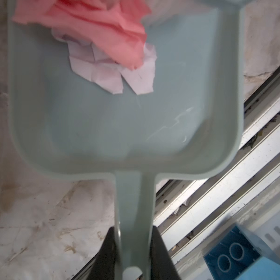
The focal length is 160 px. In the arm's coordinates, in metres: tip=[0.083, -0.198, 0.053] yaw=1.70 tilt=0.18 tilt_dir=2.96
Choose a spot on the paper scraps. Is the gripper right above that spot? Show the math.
Paper scraps: pixel (99, 32)
Where the gripper would land: (129, 239)
Offset right in the image ≈ -0.014 m
Offset up in the image ≈ 0.104 m
Image right, in the arm's axes = (cos(yaw), sin(yaw)) = (cos(1.70), sin(1.70)) = (-0.129, 0.992)
Image up, in the arm's axes = (-sin(yaw), cos(yaw)) = (-0.992, -0.129)
Move = offset right · image right + offset up · image up = -0.014 · (-0.129, 0.992) + 0.104 · (-0.992, -0.129) = (-0.101, -0.027) m
Target = tip + move = (0.083, -0.198) + (-0.101, -0.027) = (-0.018, -0.225) m
Distance to move = √((-0.101)² + (-0.027)²) = 0.105 m
Lined up (within 0.02 m)? 0.105 ≥ 0.02, so no
